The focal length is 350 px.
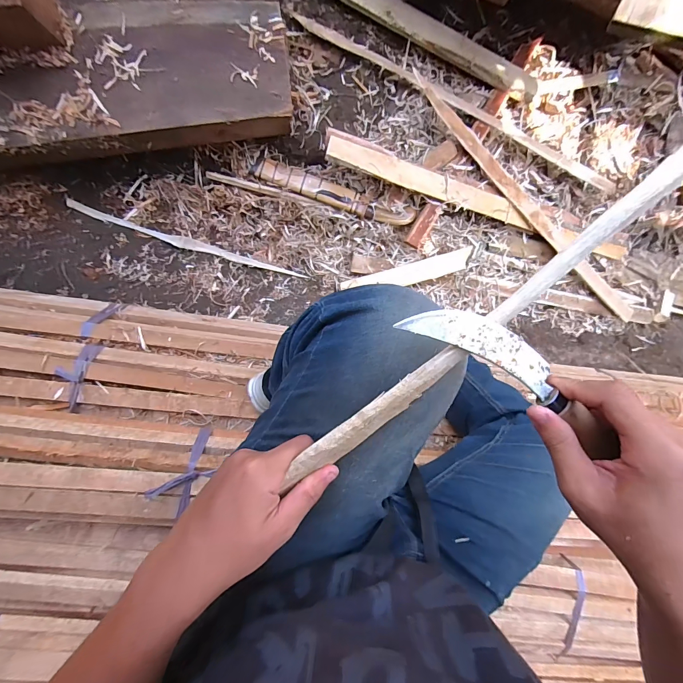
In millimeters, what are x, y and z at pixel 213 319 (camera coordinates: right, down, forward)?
(-303, -52, 825)

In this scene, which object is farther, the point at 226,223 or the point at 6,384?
the point at 226,223

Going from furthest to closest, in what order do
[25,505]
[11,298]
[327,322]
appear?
[11,298]
[25,505]
[327,322]

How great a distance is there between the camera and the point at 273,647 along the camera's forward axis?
22.3cm

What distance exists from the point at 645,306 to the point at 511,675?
4.134ft

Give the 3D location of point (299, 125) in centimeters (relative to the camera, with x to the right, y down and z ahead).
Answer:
(-11.0, -56.7, 91.5)

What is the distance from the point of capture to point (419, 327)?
217mm

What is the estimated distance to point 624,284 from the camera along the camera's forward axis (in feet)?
3.666

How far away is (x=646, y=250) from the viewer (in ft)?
3.628

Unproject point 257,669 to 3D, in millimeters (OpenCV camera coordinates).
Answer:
(-50, 196, 208)

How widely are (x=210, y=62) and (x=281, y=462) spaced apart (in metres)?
0.929

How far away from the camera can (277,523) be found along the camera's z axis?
0.789 feet

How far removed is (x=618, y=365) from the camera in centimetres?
106.0

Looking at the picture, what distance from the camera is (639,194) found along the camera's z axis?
199 millimetres

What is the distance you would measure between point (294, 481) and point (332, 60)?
1.057 metres

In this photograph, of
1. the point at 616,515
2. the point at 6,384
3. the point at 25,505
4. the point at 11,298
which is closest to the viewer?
the point at 616,515

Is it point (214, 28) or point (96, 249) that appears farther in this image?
point (96, 249)

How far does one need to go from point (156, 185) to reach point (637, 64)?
1.324m

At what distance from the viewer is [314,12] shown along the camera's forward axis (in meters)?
0.883

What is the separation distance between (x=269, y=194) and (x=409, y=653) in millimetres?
1002

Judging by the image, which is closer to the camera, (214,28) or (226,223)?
(214,28)

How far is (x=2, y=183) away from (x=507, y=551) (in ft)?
4.519

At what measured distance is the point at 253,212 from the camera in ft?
3.281
